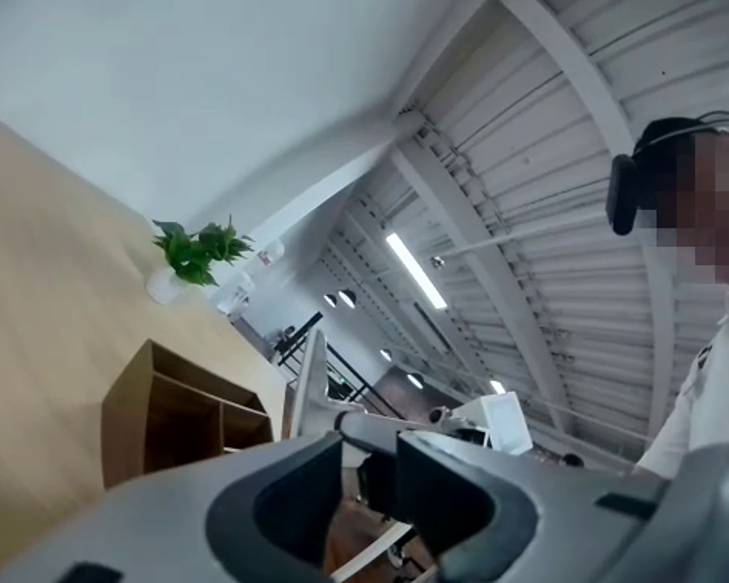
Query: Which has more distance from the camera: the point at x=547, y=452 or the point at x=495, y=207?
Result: point at x=547, y=452
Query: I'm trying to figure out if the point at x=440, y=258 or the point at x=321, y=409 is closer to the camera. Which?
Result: point at x=321, y=409
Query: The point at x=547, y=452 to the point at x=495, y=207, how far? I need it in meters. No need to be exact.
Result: 4.0
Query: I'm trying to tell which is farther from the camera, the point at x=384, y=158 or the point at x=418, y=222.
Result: point at x=418, y=222
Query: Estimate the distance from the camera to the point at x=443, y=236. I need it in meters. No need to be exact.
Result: 2.8
